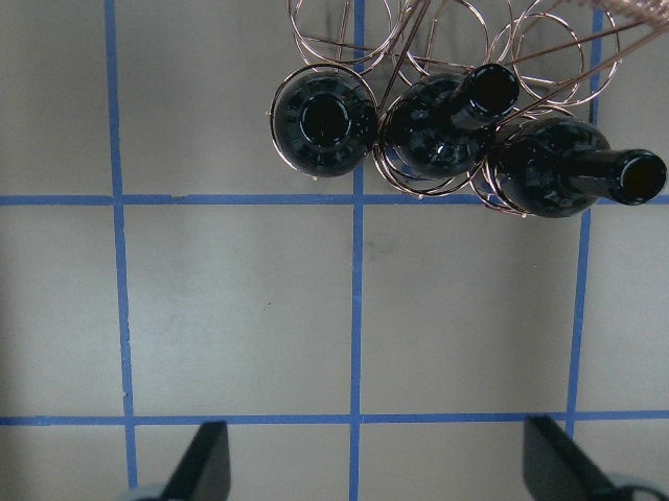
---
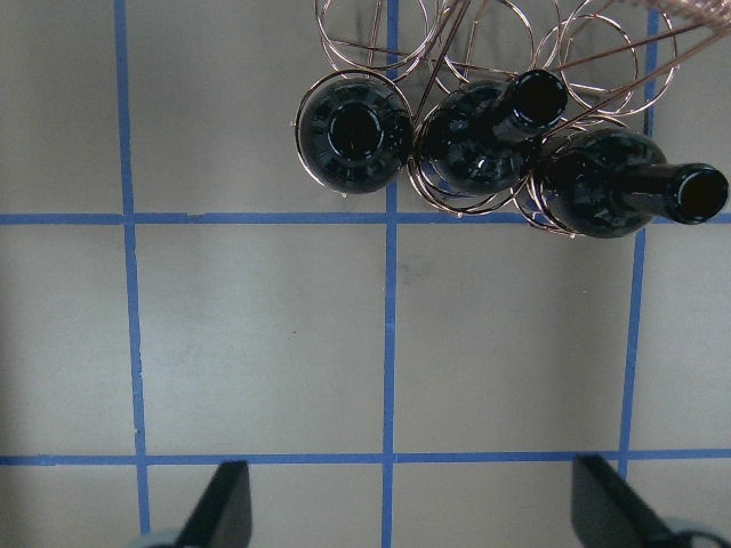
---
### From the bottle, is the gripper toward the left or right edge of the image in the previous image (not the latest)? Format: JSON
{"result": "left"}

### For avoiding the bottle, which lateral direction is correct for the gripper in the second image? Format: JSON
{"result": "left"}

